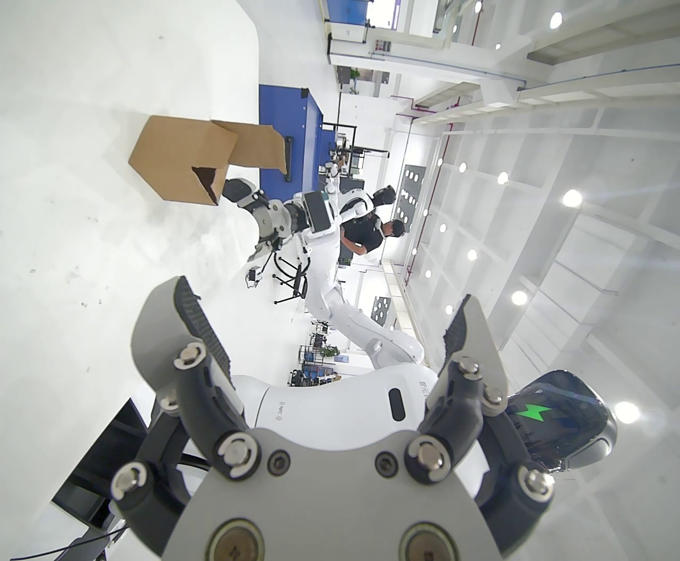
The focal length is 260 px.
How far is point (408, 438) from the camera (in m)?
0.062
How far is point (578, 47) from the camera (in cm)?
294.6
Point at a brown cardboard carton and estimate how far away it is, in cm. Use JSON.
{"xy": [185, 158], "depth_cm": 30.8}
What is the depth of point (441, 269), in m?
6.522
